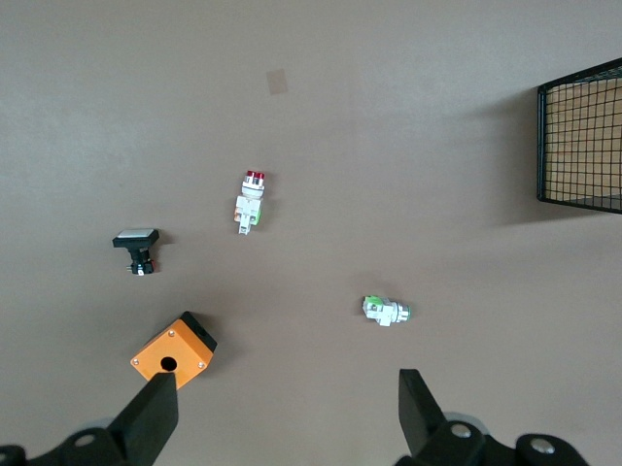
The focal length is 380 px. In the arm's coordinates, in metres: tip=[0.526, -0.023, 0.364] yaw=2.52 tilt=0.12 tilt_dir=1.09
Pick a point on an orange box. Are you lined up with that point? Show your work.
Orange box: pixel (182, 349)
Where the gripper would land: (302, 226)
Gap right in the image ~ -0.158 m
Gap up in the image ~ -0.147 m
Image right, in the arm's axes = (cos(yaw), sin(yaw)) = (cos(2.52), sin(2.52)) = (-0.813, 0.582)
Image up, in the arm's axes = (-sin(yaw), cos(yaw)) = (-0.582, -0.813)
Move = gap right * image right + gap up * image up = -0.158 * (-0.813, 0.582) + (-0.147) * (-0.582, -0.813) = (0.214, 0.028) m
New position = tip + move = (0.526, -0.023) + (0.214, 0.028) = (0.740, 0.005) m
Distance to move = sqrt(0.214**2 + 0.028**2) = 0.216 m
Lined up (within 0.02 m)? 0.216 >= 0.02, so no
